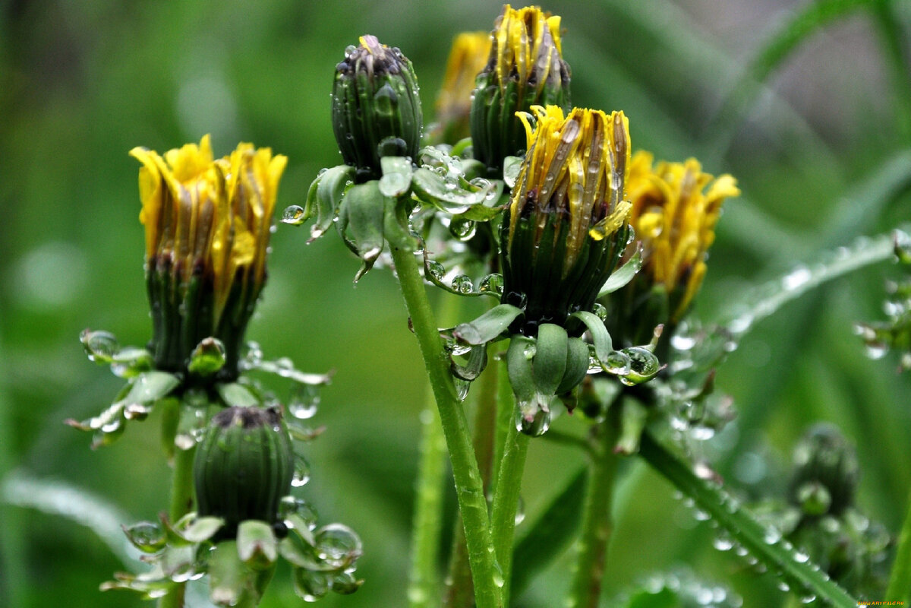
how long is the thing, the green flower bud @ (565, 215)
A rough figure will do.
Taking its longest dimension, the green flower bud @ (565, 215) measures about 1in.
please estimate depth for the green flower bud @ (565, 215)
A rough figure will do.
The distance from the camera to the green flower bud @ (565, 215) is 6in.
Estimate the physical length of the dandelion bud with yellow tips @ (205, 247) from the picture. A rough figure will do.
Tip to tip, the dandelion bud with yellow tips @ (205, 247) measures about 1in.
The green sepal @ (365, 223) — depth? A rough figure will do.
The camera sees the green sepal @ (365, 223) at a depth of 6in.
